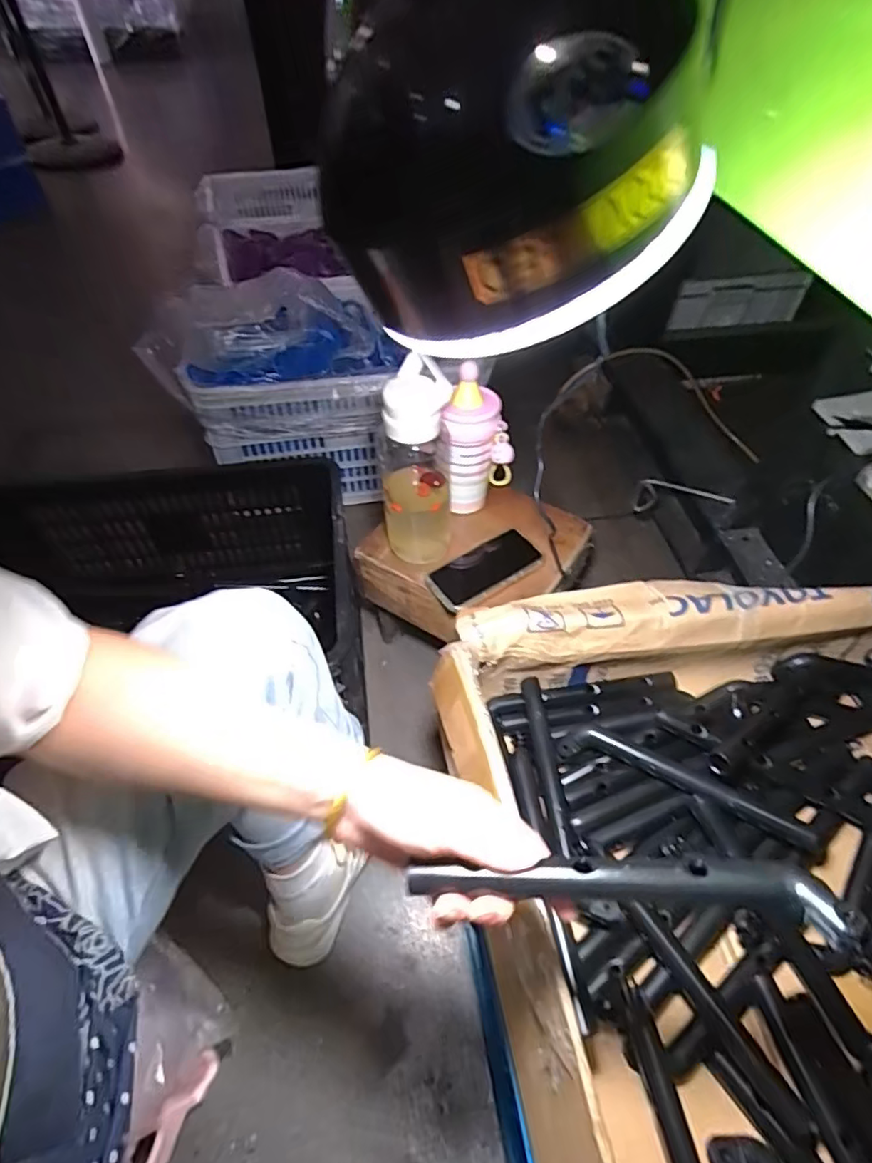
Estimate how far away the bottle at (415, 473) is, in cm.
73.2
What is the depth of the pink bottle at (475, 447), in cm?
78.9
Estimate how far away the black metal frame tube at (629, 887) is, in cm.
32.5
